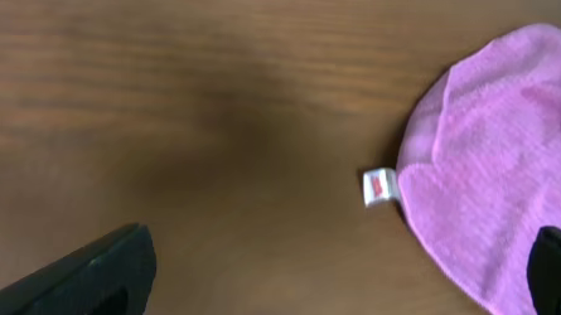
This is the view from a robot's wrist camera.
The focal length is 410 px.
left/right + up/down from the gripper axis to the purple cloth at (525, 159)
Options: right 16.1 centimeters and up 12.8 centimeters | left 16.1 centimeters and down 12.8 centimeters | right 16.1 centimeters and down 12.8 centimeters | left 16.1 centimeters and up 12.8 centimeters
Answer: right 16.1 centimeters and down 12.8 centimeters
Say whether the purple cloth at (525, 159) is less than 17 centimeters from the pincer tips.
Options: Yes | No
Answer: No
